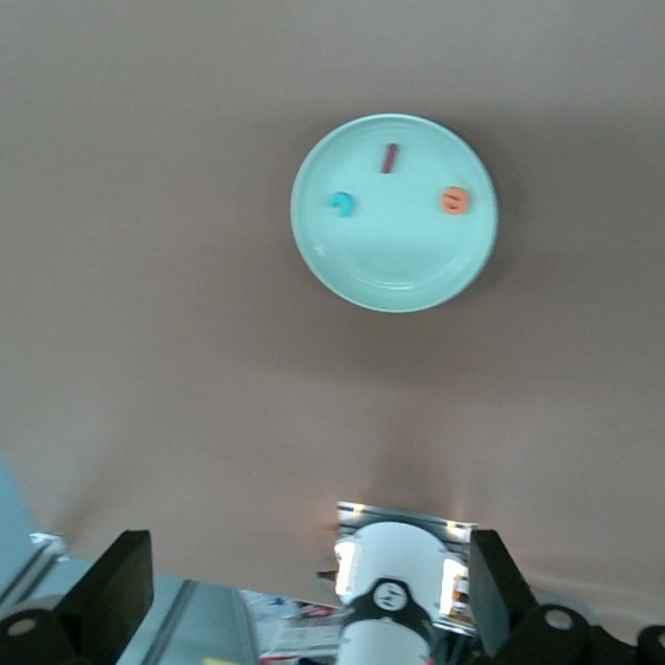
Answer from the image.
the green plate how wide
Give it in millimeters. Reply in plain English. Around 199 mm across.
At what distance from the camera does the green plate appear? Give it in millimeters. Reply in plain English. The camera is 562 mm from the green plate.
